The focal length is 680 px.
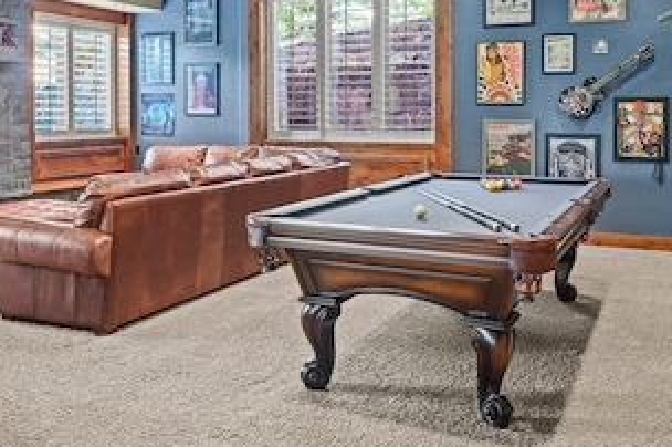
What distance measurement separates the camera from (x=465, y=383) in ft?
10.1

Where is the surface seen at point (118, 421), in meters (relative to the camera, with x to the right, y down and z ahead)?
(-0.84, 0.75, 2.83)

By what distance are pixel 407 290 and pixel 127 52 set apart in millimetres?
6987

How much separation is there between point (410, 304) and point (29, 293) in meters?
2.21

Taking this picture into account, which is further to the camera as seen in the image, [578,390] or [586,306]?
[586,306]

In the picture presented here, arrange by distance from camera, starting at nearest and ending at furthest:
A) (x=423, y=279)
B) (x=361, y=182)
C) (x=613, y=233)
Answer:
(x=423, y=279) → (x=613, y=233) → (x=361, y=182)

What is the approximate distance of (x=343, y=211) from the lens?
340 cm

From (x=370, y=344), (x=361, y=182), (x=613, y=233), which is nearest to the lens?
(x=370, y=344)

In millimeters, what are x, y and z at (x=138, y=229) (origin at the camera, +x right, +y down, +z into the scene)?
(-1106, 15, 3951)

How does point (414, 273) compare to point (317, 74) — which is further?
point (317, 74)

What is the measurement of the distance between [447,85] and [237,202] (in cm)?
299

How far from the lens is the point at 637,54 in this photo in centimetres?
581

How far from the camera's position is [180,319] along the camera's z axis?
414cm

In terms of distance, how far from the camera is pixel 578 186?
4202 millimetres

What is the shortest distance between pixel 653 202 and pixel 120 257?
14.9 ft

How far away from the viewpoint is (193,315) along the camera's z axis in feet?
13.8

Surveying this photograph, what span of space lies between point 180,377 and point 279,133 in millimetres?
4953

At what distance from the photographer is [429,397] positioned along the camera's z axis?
9.75 feet

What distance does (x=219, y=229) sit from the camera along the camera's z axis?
182 inches

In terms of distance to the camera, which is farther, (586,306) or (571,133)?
(571,133)

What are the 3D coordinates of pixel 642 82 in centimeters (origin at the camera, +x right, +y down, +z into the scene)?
(272, -125, 585)

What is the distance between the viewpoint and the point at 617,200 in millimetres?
6117

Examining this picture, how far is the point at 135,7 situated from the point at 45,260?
501cm
